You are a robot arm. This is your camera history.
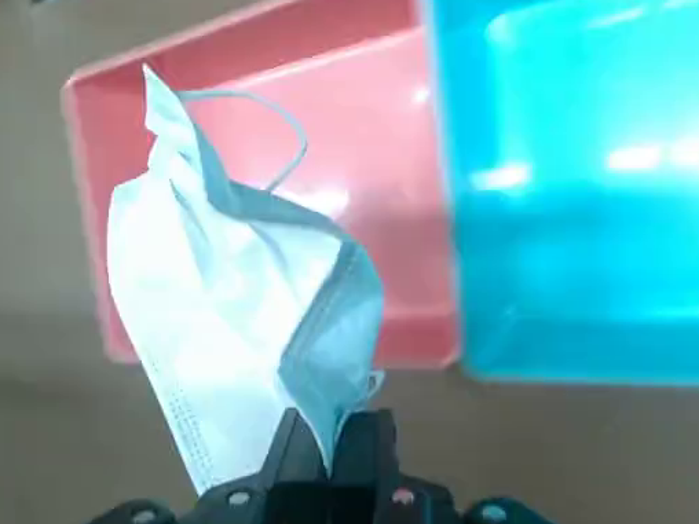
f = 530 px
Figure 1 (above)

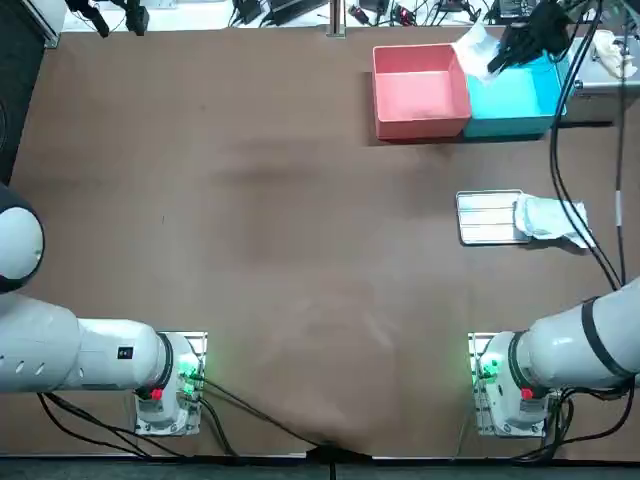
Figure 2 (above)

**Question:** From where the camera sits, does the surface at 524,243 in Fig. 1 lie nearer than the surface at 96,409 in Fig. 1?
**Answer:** yes

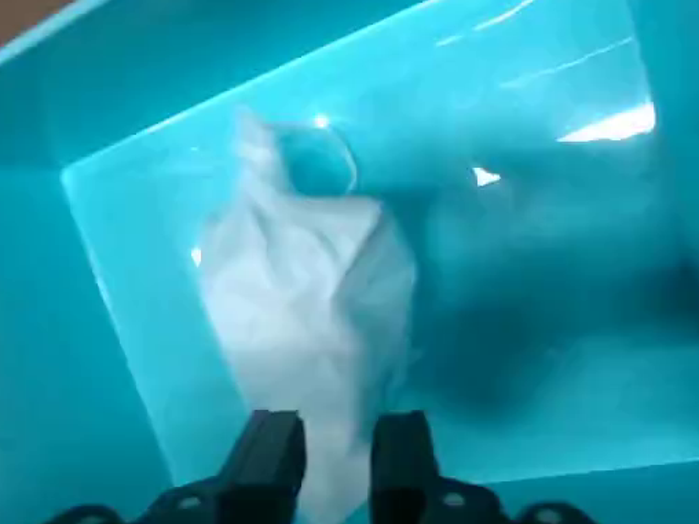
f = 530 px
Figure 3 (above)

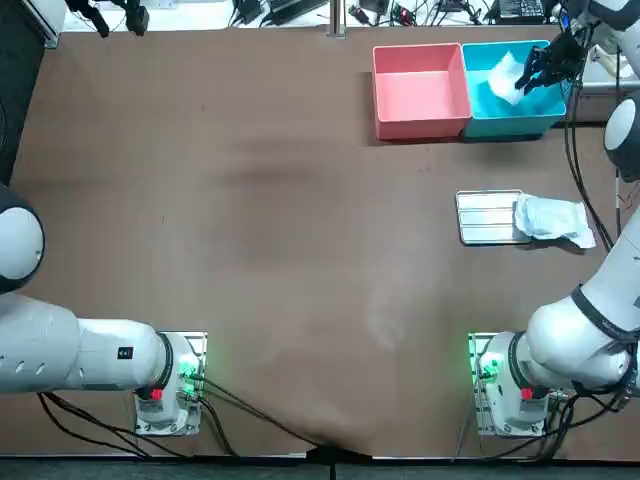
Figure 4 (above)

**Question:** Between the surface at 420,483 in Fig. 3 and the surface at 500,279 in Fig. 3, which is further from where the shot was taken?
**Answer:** the surface at 500,279 in Fig. 3

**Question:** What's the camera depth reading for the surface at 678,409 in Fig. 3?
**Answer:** about 216 millimeters

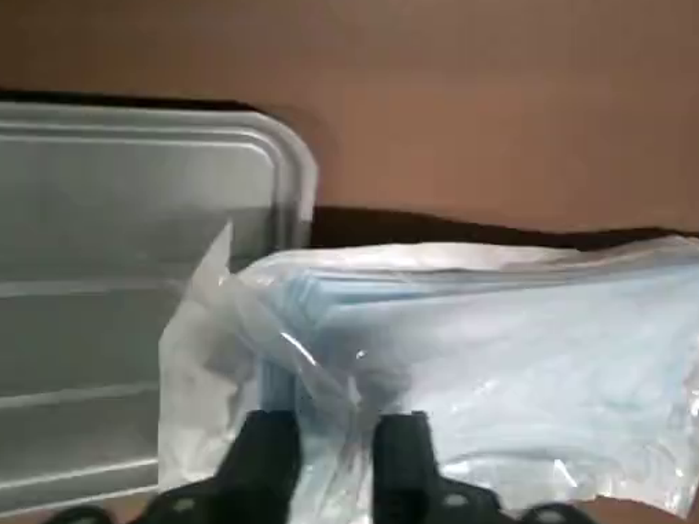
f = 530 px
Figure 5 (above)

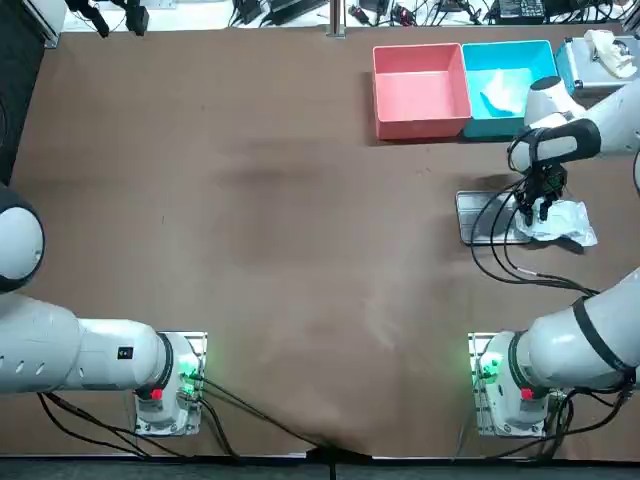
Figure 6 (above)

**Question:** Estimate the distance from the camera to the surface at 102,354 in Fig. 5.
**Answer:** about 160 millimeters

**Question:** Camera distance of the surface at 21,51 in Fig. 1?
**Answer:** about 651 millimeters

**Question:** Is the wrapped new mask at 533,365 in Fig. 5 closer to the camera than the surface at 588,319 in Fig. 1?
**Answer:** yes

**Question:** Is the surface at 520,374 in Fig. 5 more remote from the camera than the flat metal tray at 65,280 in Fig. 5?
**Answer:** yes

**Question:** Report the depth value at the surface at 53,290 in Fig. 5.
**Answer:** about 143 millimeters

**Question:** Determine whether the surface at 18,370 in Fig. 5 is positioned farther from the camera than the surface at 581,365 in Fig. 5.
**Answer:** no

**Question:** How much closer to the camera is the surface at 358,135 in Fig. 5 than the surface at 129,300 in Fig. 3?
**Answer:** 178 millimeters

